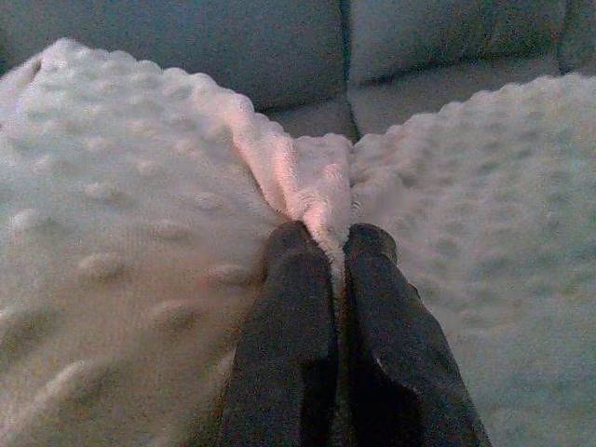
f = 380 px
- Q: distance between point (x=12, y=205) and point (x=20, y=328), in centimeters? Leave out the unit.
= 3.0
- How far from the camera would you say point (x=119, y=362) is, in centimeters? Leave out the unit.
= 6.6
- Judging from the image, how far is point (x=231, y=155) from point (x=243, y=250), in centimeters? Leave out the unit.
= 4.3
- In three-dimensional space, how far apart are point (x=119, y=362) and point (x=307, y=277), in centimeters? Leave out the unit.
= 3.6
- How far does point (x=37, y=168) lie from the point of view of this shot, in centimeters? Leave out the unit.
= 9.2
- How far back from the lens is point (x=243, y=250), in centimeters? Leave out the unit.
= 9.5
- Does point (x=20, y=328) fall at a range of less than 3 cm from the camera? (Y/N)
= N
